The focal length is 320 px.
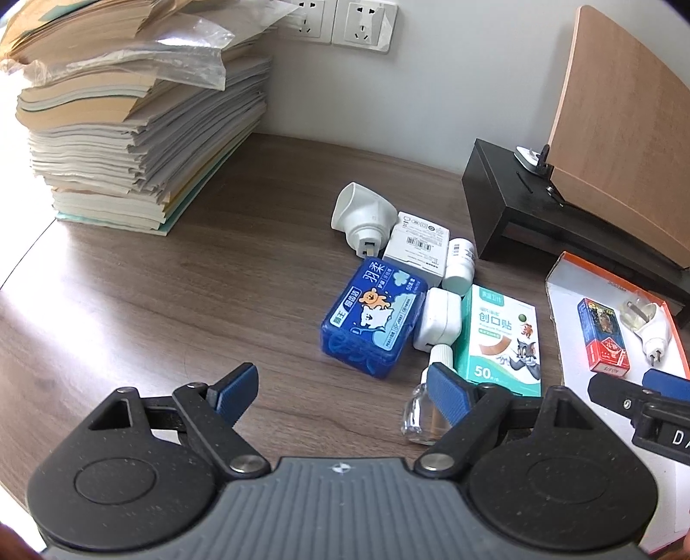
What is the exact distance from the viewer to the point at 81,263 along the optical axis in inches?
10.20

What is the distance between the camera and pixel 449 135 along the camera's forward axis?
435 millimetres

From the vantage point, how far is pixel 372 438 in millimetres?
203

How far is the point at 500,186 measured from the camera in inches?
12.18

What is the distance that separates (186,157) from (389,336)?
0.262 metres

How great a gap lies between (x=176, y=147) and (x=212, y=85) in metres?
0.126

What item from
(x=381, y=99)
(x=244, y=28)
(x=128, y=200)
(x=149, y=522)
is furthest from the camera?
(x=381, y=99)

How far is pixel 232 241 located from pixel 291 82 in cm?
29.9

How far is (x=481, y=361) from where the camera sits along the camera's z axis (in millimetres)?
218

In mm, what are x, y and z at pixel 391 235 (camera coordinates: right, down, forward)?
(46, -55, 301)

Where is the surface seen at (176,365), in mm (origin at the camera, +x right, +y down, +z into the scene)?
(-126, 55, 215)

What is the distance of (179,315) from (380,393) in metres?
0.173

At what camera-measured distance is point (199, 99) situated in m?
0.267

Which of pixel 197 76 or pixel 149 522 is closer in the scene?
pixel 149 522

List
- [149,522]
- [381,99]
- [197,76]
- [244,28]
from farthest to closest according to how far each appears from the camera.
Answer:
1. [381,99]
2. [244,28]
3. [197,76]
4. [149,522]

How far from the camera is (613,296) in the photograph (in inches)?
12.14

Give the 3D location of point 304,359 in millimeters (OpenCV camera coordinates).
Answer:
(-29, 49, 236)

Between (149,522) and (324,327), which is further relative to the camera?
(324,327)

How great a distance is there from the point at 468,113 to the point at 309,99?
0.245m

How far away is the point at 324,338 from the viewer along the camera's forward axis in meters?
0.226

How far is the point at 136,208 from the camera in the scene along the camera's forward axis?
276 mm

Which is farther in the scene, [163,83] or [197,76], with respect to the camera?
[163,83]

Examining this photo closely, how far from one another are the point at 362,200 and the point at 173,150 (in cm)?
19.7
